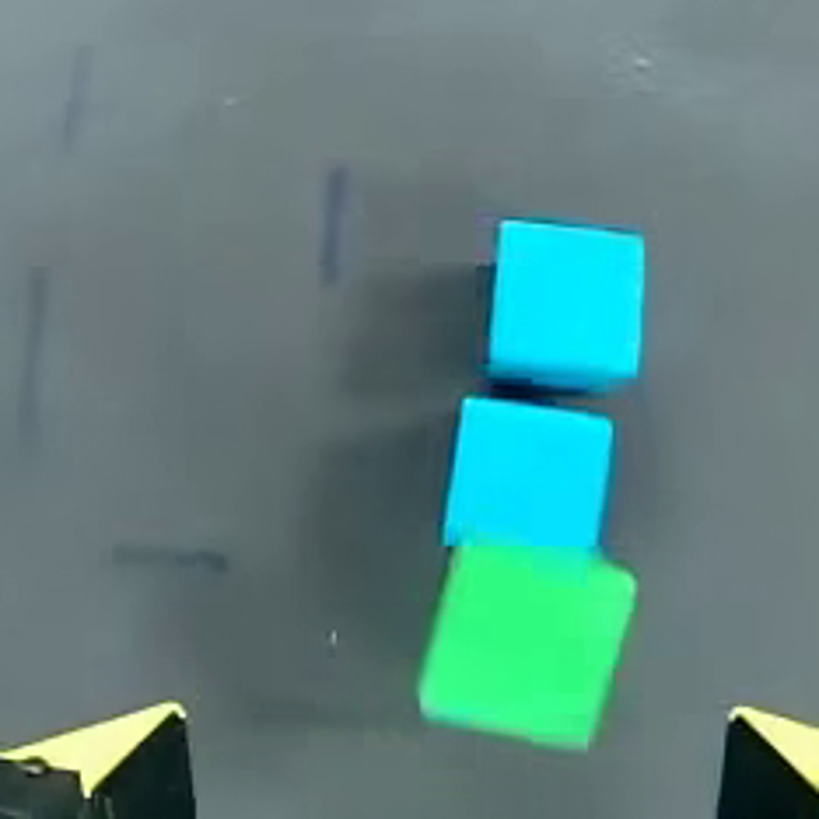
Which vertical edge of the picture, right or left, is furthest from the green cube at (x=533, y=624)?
Left.
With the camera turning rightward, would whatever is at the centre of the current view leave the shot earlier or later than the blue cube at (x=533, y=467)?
Earlier.
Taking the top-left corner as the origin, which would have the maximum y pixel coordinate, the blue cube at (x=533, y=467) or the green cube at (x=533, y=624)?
The green cube.
